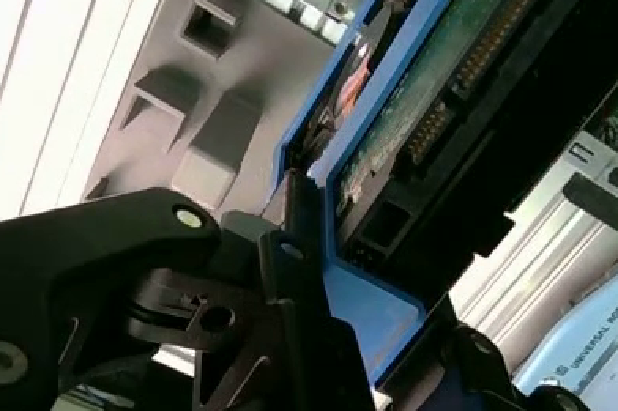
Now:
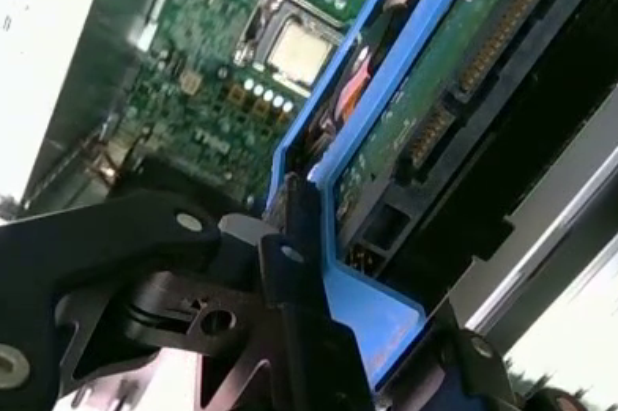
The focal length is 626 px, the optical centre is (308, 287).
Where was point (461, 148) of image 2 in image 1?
moved
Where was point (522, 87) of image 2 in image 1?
moved
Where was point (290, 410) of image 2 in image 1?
on the gripper
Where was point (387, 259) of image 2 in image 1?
moved
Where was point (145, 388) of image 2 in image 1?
hidden
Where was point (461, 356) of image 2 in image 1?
on the gripper
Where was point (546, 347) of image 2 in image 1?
out of view
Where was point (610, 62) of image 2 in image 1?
moved
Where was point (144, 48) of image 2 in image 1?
out of view
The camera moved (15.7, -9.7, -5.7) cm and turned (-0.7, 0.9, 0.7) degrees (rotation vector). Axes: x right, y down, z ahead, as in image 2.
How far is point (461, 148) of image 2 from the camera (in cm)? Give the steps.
Match in image 1: it moved, so can't triangulate
Estimated depth ≈ 12.2 cm
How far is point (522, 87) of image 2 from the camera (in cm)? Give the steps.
Match in image 1: it moved, so can't triangulate
Estimated depth ≈ 11.5 cm
